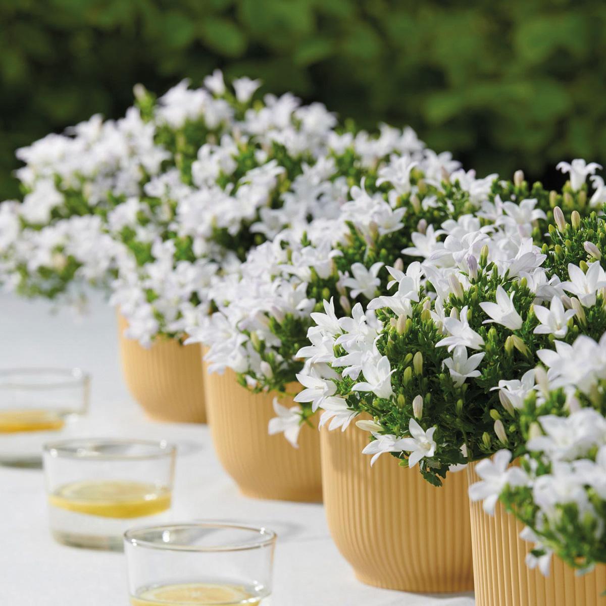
Prompt: So how far away from us is the small glass cup at (106, 488) in this picture in millimeters? Tell me briefly.
Response: Depth: 1079 mm.

Prompt: Quick one: depth of the tan ceramic pot at (395, 518) in millimeters? Answer in a sentence.
Response: I'd estimate 964 mm.

Prompt: Has the potted plant at (420, 344) got more than 2000 mm of space between it and the camera?
Response: no

Prompt: Please report the distance between the lens and the flowering plant at (359, 264). (in millimeters) Tell me briefly.
Response: Close to 998 mm.

Prompt: Give the depth of pixel (115, 502) relative to the camera. (in millimeters) Answer in a sentence.
Response: The camera is 1074 mm from pixel (115, 502).

Prompt: Which is nearer to the camera, would you say: pixel (283, 504) or pixel (454, 487)? Answer in a sentence.
Response: That's pixel (454, 487).

